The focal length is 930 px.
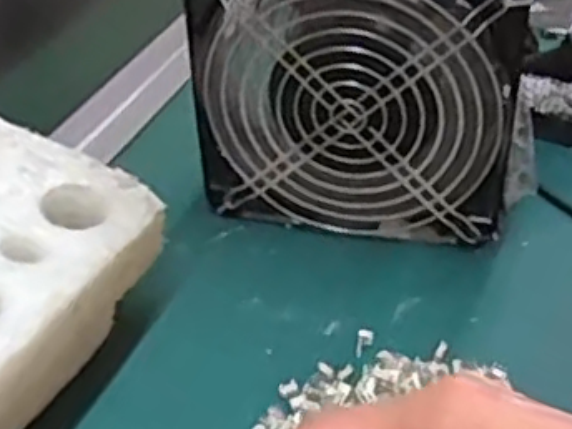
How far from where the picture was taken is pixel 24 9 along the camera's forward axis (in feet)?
2.582

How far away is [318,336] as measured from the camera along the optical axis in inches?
16.61

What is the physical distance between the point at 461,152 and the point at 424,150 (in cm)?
1.7

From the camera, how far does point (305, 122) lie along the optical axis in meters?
0.438

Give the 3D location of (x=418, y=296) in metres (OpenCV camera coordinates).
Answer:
(0.063, 0.039, 0.437)

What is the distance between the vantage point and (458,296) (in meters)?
0.435

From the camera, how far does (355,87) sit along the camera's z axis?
1.374 ft

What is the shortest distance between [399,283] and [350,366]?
0.061 meters

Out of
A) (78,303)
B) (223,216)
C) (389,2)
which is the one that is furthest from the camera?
(223,216)

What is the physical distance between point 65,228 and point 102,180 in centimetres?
3.5

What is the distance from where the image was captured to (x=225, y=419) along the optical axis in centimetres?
38.5

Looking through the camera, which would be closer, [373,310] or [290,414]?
[290,414]

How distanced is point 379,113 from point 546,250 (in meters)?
0.123

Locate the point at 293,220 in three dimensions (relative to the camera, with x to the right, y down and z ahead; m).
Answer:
(0.004, 0.003, 0.481)

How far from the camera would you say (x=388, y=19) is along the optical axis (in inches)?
15.65

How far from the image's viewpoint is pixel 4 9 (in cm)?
77.4

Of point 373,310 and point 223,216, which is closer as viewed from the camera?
point 373,310

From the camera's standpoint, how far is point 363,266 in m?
0.459

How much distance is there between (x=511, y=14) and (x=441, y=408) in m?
0.188

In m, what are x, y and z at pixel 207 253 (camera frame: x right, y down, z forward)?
(-0.039, 0.020, 0.473)

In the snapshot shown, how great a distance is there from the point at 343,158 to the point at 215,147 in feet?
0.210

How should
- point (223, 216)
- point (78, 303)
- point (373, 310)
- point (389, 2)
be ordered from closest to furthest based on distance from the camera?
point (78, 303)
point (389, 2)
point (373, 310)
point (223, 216)

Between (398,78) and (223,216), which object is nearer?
(398,78)
